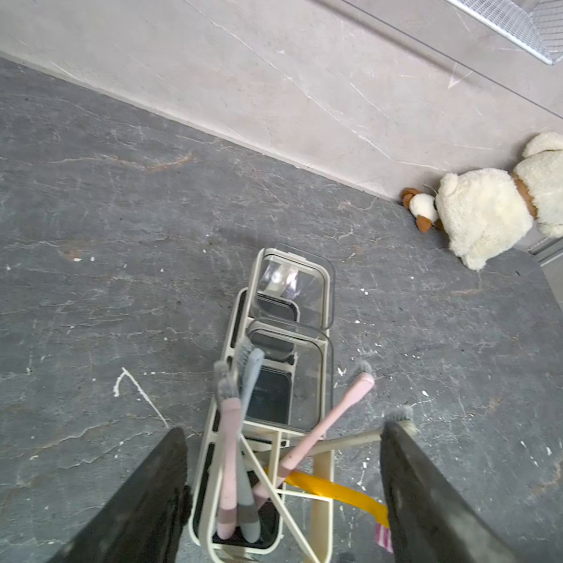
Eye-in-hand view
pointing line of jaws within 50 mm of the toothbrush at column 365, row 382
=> no
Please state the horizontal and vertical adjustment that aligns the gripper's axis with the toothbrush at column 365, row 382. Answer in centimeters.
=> right 5.0 cm, down 5.9 cm
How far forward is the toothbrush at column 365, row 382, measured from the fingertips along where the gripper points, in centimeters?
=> 8.3 cm
